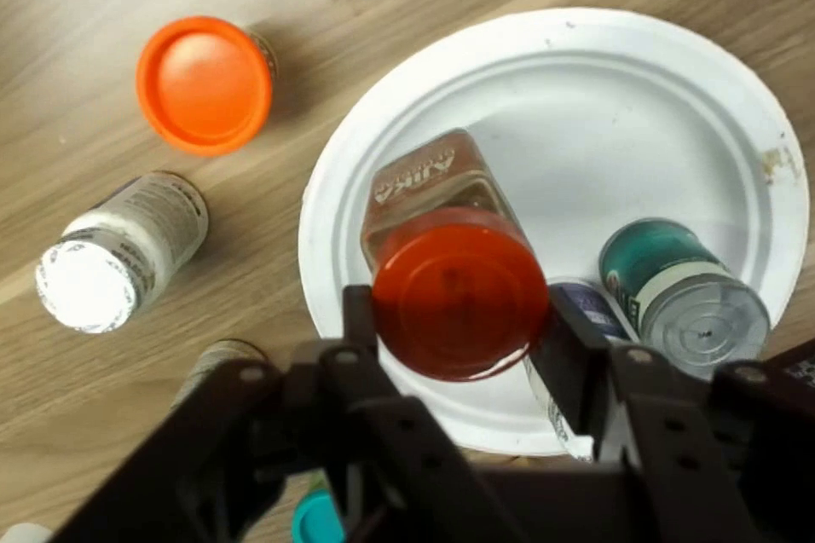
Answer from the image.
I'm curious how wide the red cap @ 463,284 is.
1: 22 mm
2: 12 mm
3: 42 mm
3
